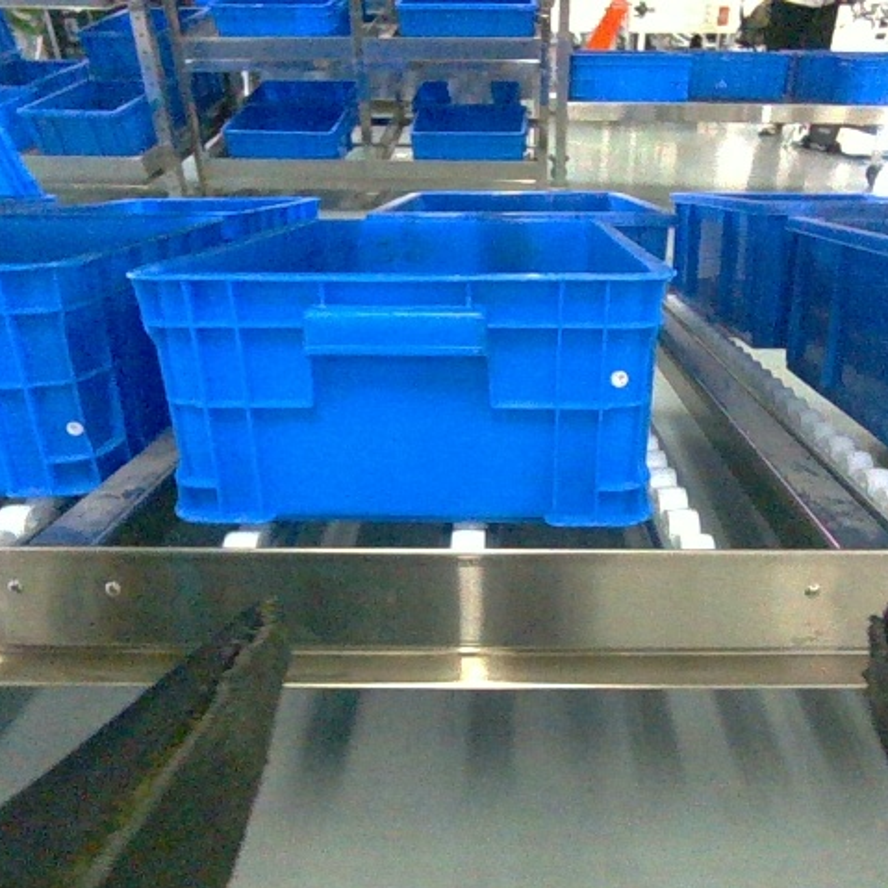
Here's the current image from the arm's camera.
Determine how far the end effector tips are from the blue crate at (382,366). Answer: 14.2 inches
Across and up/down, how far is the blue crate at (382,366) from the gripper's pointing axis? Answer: 3.5 inches to the left, 4.1 inches down
